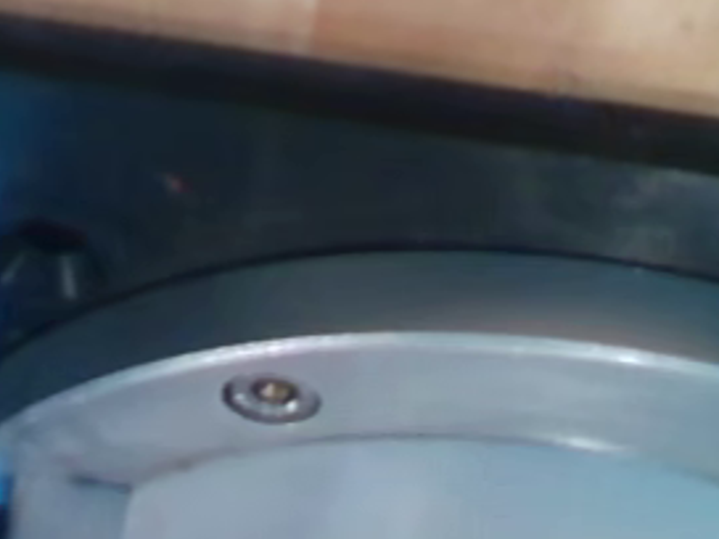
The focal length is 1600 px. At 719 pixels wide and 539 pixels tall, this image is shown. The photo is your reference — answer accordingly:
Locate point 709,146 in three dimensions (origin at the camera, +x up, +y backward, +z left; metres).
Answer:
(0.010, -0.128, -0.027)

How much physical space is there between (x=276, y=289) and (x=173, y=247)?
0.033ft

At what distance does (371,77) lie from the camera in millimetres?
126

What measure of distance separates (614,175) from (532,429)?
2.6 centimetres

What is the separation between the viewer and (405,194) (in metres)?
0.130

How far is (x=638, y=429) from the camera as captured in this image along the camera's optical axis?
0.143 meters

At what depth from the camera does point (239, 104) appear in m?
0.123

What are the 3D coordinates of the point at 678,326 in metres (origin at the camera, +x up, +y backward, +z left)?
(-0.004, -0.133, -0.025)

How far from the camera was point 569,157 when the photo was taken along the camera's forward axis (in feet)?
0.414

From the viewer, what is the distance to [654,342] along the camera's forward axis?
0.133 metres

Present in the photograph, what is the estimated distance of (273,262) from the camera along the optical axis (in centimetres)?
13.6

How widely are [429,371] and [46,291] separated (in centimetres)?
3.5

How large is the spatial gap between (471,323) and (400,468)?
1.6 centimetres

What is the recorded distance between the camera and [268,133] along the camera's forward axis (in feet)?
0.410

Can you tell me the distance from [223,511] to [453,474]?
0.066 ft

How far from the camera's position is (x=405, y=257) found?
0.134m

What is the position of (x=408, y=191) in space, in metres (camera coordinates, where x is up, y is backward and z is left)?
(0.006, -0.130, -0.004)

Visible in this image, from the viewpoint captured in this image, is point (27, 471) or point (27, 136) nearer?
point (27, 136)
